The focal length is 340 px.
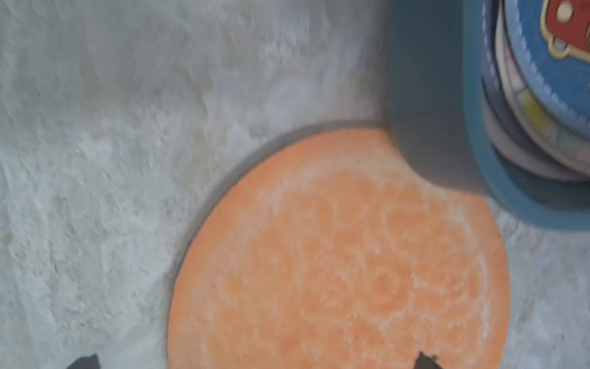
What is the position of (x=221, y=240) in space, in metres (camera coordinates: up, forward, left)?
(-0.026, 0.172, 0.038)

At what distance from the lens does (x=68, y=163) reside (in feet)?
0.487

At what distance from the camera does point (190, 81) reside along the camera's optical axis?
0.162 metres

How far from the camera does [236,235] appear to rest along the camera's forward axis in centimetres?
17.5

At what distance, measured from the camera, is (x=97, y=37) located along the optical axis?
0.146 meters

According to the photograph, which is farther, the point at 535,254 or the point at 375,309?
the point at 535,254

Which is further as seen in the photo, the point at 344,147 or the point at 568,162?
the point at 568,162

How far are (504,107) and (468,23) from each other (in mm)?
96

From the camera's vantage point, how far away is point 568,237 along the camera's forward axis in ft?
0.843

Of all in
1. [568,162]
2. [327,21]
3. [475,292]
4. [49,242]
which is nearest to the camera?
[49,242]

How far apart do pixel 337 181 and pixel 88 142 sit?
0.423 feet

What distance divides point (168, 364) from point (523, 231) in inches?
9.22

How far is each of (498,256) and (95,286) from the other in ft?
0.797

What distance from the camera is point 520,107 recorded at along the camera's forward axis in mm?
198

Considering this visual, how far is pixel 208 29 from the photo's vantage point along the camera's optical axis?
6.37 inches

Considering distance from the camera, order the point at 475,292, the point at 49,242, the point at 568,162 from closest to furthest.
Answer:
the point at 49,242
the point at 568,162
the point at 475,292

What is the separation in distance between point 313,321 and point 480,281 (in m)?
0.116

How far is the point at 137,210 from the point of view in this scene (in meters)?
0.162

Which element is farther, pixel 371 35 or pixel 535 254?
pixel 535 254

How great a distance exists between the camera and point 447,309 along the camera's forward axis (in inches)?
9.09

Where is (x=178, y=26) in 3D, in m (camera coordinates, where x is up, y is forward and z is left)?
(0.072, 0.157, 0.057)

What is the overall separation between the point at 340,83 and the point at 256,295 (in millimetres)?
118

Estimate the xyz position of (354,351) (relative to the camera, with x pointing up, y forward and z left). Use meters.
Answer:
(-0.094, 0.213, -0.034)
